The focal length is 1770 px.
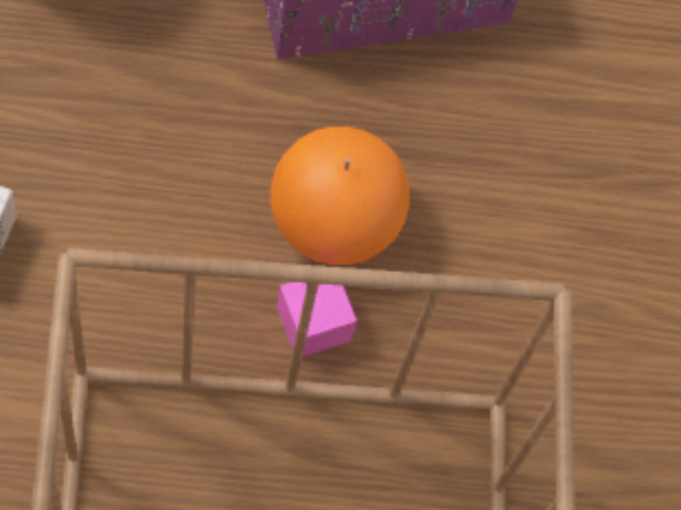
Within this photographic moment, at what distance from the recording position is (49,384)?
2.393 ft

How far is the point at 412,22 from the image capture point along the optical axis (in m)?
0.982

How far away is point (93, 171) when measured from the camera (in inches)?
37.38

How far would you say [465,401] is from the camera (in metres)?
0.911

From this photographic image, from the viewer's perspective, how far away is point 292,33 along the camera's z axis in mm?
962

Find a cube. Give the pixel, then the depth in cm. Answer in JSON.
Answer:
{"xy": [327, 318], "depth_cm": 89.8}

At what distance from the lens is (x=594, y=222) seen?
0.966 metres

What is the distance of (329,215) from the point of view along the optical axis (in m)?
0.888
